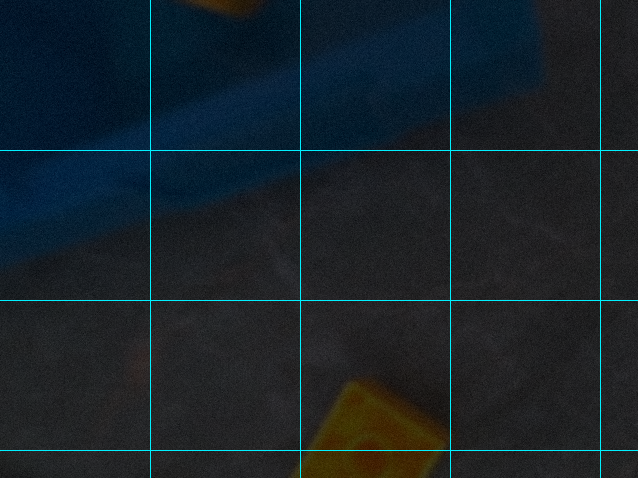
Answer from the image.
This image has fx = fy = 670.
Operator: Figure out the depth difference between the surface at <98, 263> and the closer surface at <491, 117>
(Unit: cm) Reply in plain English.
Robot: It's 4.2 cm farther away.
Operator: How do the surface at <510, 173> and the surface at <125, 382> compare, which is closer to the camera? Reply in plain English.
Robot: The surface at <510, 173> is the nearer one.
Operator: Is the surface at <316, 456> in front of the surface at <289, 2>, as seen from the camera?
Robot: Yes.
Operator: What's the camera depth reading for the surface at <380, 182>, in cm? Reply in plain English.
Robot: 21.2 cm or so.
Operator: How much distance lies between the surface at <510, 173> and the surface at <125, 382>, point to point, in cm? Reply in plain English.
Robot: roughly 14.8 cm
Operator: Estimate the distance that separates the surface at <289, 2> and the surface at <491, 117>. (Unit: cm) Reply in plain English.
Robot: Somewhere around 7.9 cm.
